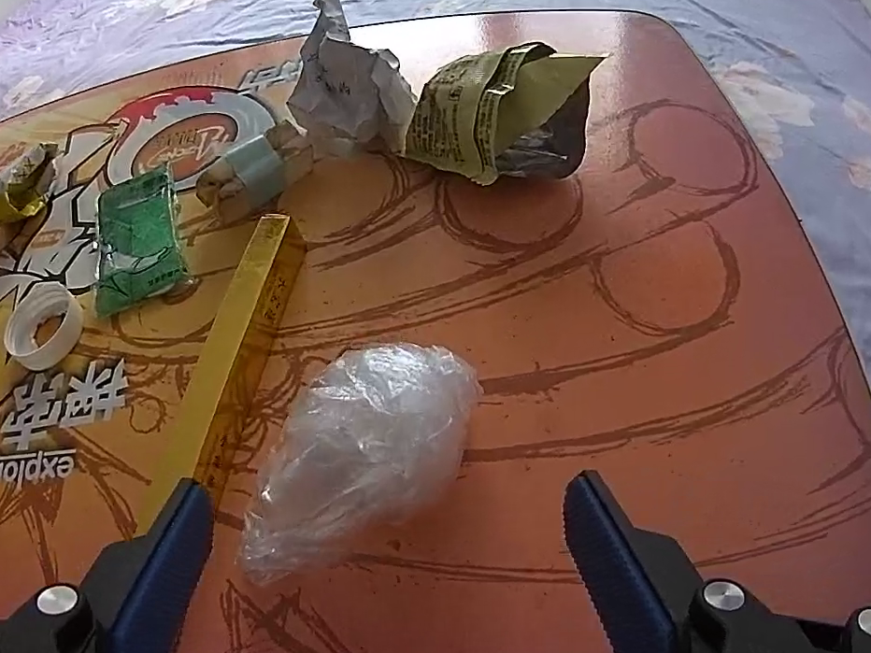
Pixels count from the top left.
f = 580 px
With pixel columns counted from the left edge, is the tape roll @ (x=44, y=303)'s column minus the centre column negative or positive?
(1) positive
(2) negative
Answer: (2)
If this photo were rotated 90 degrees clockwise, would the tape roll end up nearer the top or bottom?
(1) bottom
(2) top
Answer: (2)
